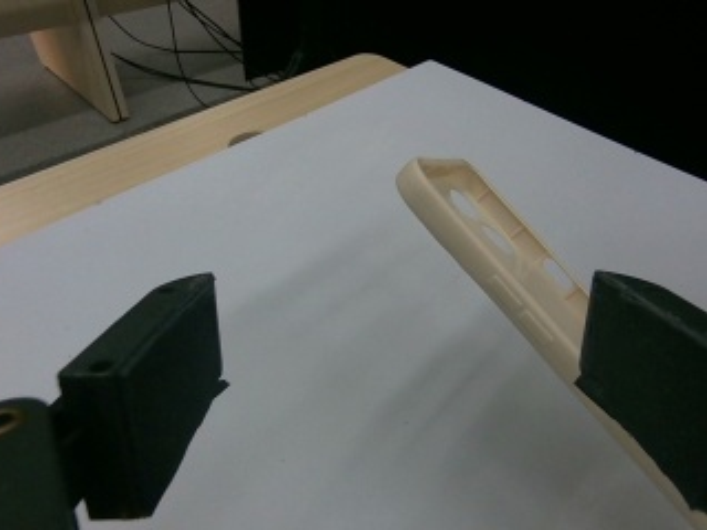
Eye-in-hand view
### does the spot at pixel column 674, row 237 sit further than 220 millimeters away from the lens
yep

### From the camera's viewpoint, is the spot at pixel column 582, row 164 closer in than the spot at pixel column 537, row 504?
nope

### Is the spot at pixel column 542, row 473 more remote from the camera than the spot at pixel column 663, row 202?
nope

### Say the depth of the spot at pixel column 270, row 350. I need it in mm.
274

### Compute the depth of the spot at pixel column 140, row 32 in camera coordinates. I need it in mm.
2045

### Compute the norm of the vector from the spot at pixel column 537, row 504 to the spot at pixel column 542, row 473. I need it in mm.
16

